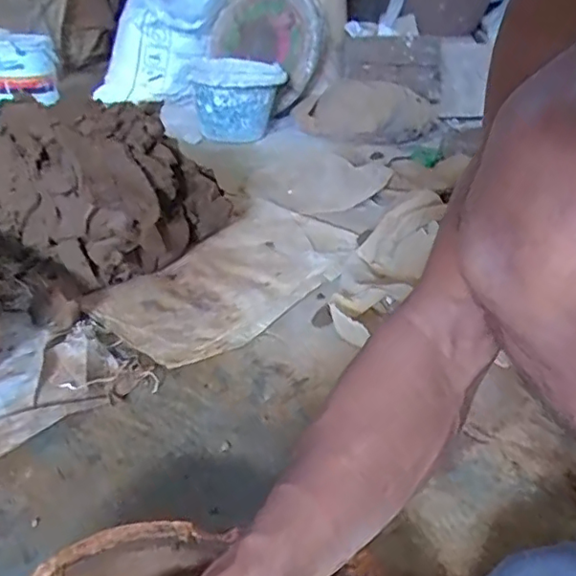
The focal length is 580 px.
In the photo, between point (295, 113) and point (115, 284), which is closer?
point (115, 284)

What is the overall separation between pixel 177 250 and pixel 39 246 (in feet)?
0.63

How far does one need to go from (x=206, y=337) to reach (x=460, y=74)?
130.4cm

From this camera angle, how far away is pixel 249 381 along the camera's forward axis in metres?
0.68

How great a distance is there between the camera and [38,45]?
1420mm

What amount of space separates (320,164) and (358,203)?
0.19 m

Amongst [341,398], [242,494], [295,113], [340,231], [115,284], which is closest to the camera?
[341,398]

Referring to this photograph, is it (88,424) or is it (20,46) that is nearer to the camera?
(88,424)

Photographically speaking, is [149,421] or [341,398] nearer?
[341,398]

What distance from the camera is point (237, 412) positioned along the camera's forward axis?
2.069 feet

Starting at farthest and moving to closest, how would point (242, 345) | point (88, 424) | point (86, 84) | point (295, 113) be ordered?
1. point (86, 84)
2. point (295, 113)
3. point (242, 345)
4. point (88, 424)

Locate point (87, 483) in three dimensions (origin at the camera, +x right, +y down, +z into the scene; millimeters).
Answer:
(-186, 182, 539)

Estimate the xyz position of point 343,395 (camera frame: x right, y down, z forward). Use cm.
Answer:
(3.5, 6.8, 36.5)

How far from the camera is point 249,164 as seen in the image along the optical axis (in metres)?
1.25

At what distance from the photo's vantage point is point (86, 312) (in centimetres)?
76.3

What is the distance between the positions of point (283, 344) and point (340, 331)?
7.4cm

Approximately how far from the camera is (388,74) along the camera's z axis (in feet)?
5.36

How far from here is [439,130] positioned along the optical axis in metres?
1.51

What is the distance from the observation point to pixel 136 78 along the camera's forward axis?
5.131 feet

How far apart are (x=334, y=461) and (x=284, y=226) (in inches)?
27.29

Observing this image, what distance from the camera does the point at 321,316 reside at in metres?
0.79

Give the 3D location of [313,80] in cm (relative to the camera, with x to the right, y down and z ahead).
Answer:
(6.5, -53.2, 149.1)

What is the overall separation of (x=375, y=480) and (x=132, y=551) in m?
0.21
